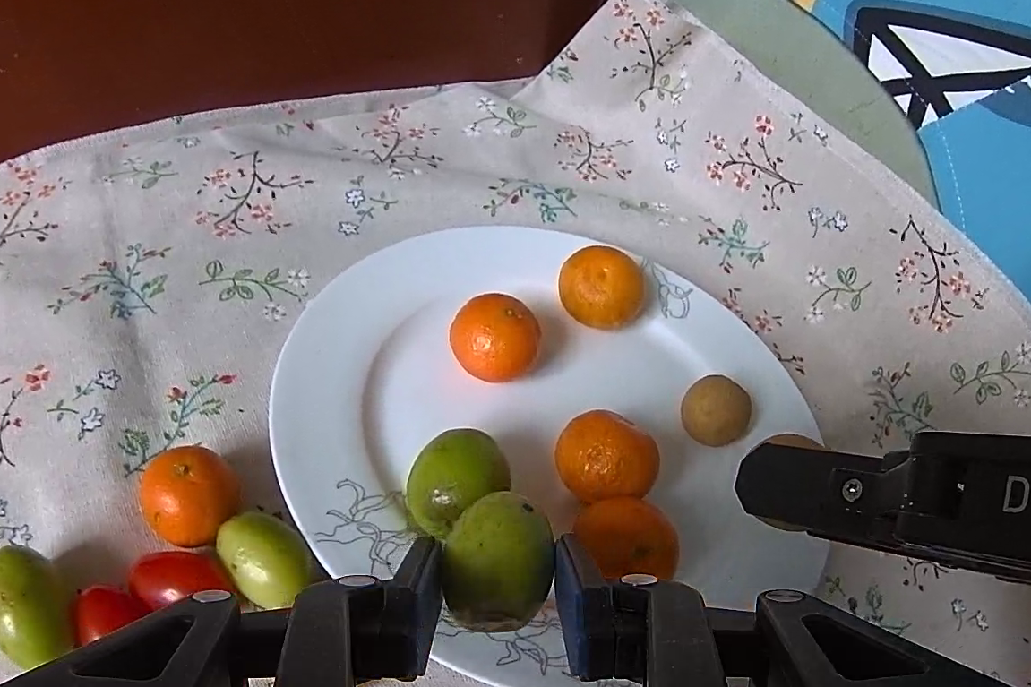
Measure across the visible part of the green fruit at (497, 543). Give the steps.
Real span ≈ 3.1 cm
Edges: (497, 492), (497, 630)
Span in the image = 630 - 492 = 138 px
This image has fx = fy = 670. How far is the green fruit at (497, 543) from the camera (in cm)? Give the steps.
Depth = focal length · real span / span in the image = 670 · 3.1 / 138 = 15.1 cm
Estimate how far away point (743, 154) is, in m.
0.33
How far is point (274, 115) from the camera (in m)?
0.33
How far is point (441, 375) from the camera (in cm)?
24.1
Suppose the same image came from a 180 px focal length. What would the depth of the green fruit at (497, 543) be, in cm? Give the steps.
Depth = focal length · real span / span in the image = 180 · 3.1 / 138 = 4.0 cm
